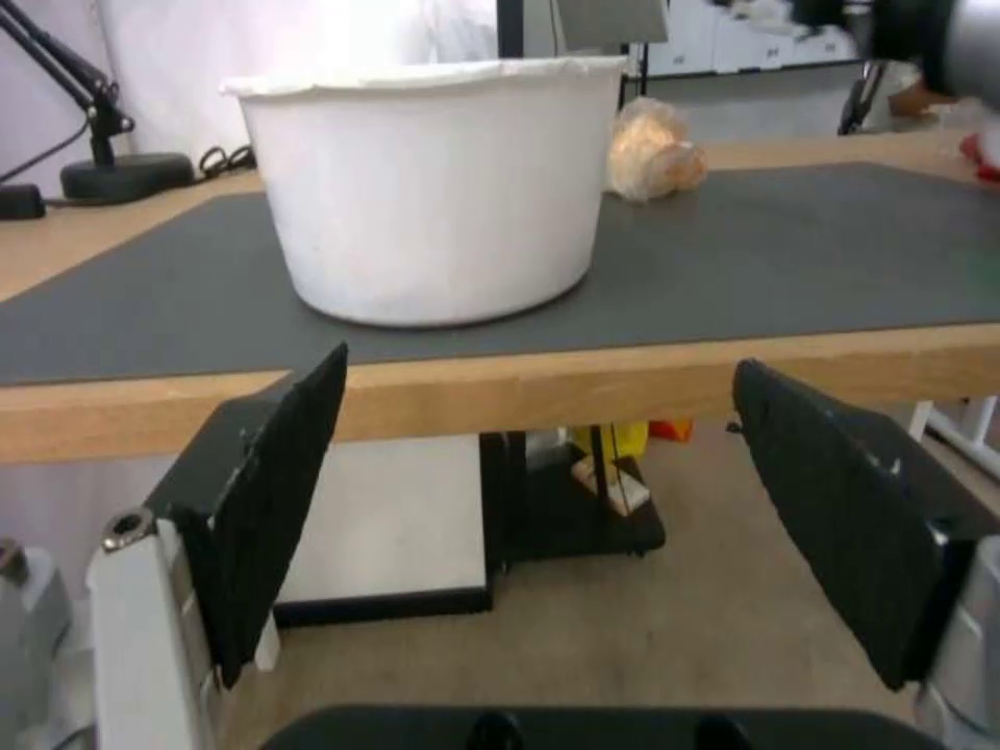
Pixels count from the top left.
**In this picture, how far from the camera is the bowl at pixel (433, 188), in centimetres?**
23.8 centimetres

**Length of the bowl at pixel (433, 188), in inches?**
7.5 inches

